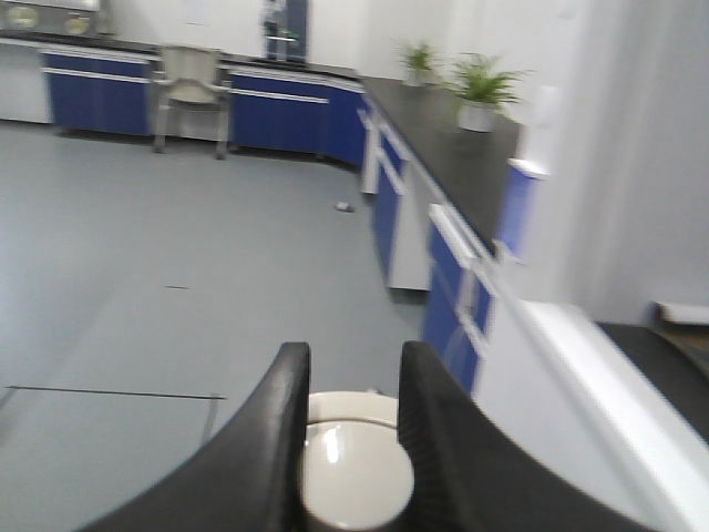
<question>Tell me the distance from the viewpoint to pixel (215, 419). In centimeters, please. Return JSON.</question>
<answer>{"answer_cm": 165.9}</answer>
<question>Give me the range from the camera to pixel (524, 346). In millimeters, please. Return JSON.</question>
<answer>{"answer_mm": 683}</answer>
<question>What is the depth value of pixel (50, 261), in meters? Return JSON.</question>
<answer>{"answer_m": 2.528}</answer>
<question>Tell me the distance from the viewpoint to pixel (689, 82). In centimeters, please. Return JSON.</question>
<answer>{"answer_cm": 58.4}</answer>
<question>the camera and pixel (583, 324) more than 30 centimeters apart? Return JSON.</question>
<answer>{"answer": true}</answer>
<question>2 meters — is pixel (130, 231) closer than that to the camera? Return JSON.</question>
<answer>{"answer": false}</answer>
